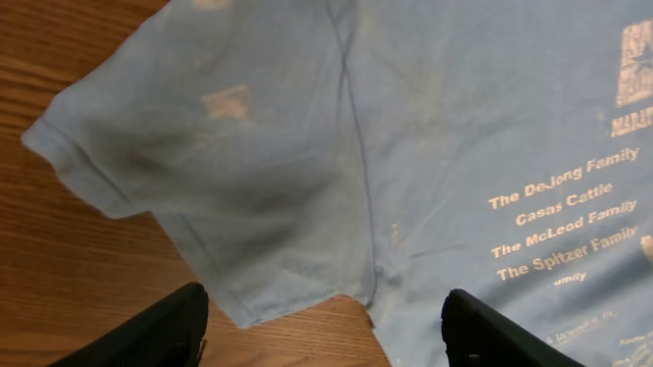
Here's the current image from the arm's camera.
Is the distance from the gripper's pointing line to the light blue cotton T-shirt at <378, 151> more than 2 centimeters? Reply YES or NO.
YES
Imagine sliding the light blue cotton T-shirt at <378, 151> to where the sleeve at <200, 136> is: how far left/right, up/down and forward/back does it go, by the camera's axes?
Left by 10.2 centimeters, up by 0.7 centimeters, back by 1.8 centimeters
